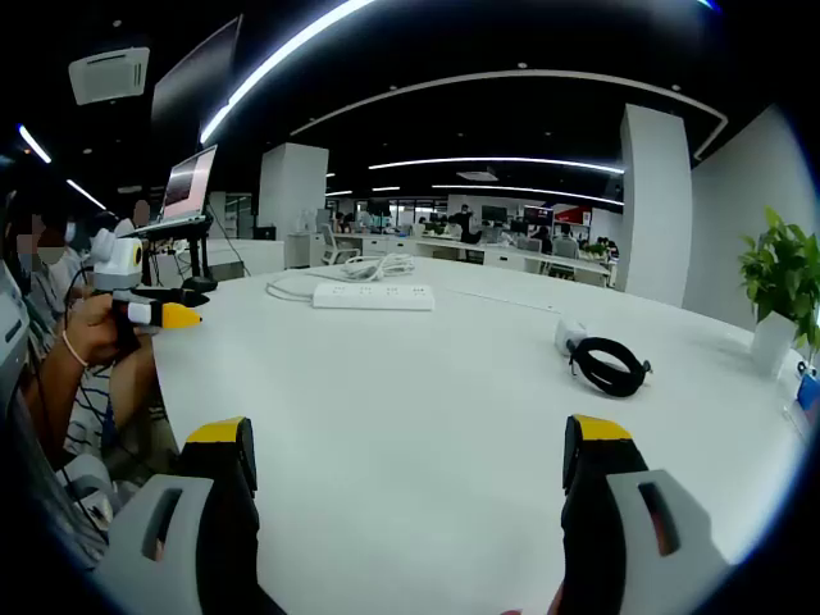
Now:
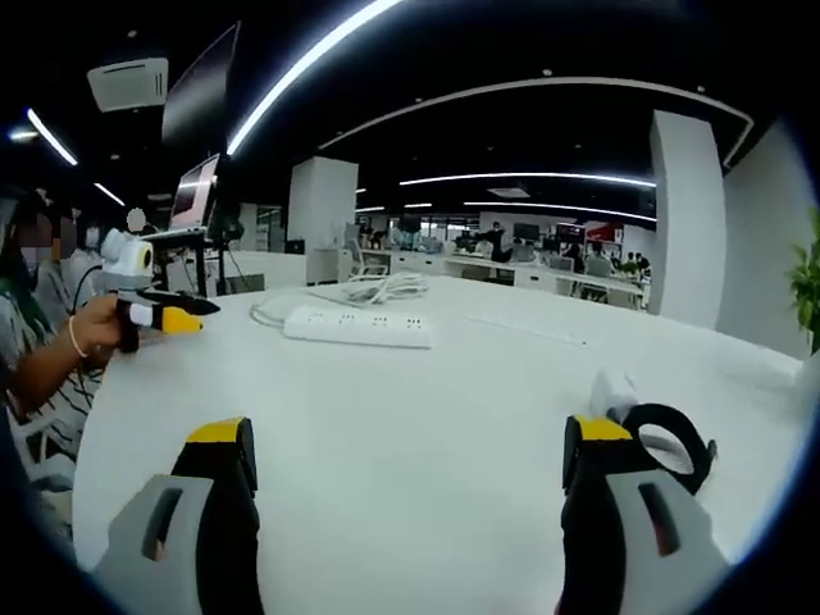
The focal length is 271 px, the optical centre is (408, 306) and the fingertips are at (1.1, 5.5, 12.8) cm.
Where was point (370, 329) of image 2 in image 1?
[385, 298]
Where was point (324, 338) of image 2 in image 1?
[350, 306]
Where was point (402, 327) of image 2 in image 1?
[410, 295]
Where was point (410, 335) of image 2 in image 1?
[418, 301]
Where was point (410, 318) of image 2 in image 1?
[415, 288]
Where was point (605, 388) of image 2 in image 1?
[563, 329]
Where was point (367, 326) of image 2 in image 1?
[382, 295]
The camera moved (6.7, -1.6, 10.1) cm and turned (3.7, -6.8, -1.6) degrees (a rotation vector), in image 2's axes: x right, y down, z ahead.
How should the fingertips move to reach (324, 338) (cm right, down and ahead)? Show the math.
In image 1: (350, 306)
Lens distortion: small
Corrected for the turn = (350, 306) rotated by (-3.7, 6.8, 1.6) degrees = (383, 322)
Disparity in x = 383 - 324 = 59 px
Pixels from centre = 383 - 408 = -25 px
Depth = (focal length * move right - pixels from centre * move ahead) / disparity = (271 * 6.7 - (-25) * 10.1) / 59 = (1815.7 - (-252.5)) / 59 = 2068.2 / 59 = 35.1 cm
Right of the camera ≈ -11.2 cm
Down from the camera ≈ 4.4 cm
From the fingertips = (right, down, depth) - fingertips = (-11.2, 4.4, 35.1) - (1.1, 5.5, 12.8) = (-12.3, -1.1, 22.3) cm
Between the fingers? no
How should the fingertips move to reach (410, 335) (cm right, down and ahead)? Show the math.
In image 1: (418, 301)
Lens distortion: small
Corrected for the turn = (418, 301) rotated by (-3.7, 6.8, 1.6) degrees = (450, 319)
Disparity in x = 450 - 410 = 40 px
Pixels from centre = 450 - 408 = 42 px
Depth = (focal length * move right - pixels from centre * move ahead) / disparity = (271 * 6.7 - 42 * 10.1) / 40 = (1815.7 - 424.2) / 40 = 1391.5 / 40 = 34.8 cm
Right of the camera = (x - centre x) * depth / focal length = (410 - 408) * 34.8 / 271 = 0.3 cm
Down from the camera = (y - centre y) * depth / focal length = (335 - 306) * 34.8 / 271 = 3.7 cm
From the fingertips = (right, down, depth) - fingertips = (0.3, 3.7, 34.8) - (1.1, 5.5, 12.8) = (-0.8, -1.8, 22.0) cm
Between the fingers? no
